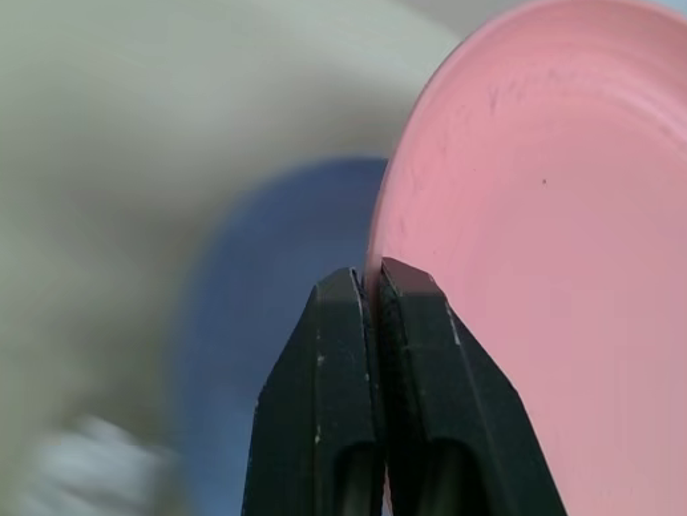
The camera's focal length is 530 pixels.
Query: Give me the direct distance from the salmon-pink plate at pixel <569, 267> to the spot at pixel <512, 69>.
Result: ~5.9 centimetres
Query: How far is the spot at pixel <602, 411> from me, looking through this camera?
Result: ~14.4 centimetres
Query: Find the distance between the salmon-pink plate at pixel <569, 267> and the camera.
Result: ~15.3 centimetres
Query: How far off is the spot at pixel <121, 458> from whoever took this picture?
Result: ~14.6 centimetres
Query: In this image, which is closer: the spot at pixel <445, 369> or the spot at pixel <71, 370>?
Result: the spot at pixel <445, 369>
